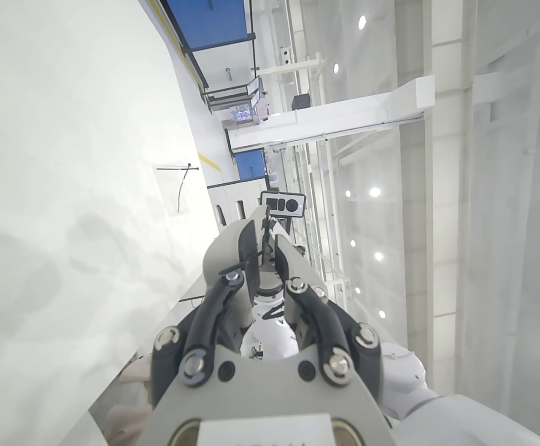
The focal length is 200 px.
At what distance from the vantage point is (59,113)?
176 mm

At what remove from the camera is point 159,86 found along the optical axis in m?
0.403

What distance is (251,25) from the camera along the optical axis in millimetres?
2221

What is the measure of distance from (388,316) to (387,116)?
390.1cm

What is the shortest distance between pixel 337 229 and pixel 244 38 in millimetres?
4307

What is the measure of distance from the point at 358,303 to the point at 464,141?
4074 millimetres

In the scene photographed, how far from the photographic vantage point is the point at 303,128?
3.596m

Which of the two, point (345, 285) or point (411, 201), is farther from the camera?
point (345, 285)

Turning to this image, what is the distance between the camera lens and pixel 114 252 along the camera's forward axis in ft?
0.700

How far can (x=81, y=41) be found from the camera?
21.1cm

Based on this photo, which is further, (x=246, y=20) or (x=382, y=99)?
(x=382, y=99)

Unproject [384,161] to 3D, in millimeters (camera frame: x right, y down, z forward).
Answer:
(2168, -1363, 3483)

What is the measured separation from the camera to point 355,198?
441.6 centimetres

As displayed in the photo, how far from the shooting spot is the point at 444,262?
2.731 meters

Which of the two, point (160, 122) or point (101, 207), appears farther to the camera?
point (160, 122)

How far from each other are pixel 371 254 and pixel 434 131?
8.247 feet

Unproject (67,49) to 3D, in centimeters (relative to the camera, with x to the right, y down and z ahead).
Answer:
(-21.3, -19.8, 19.0)
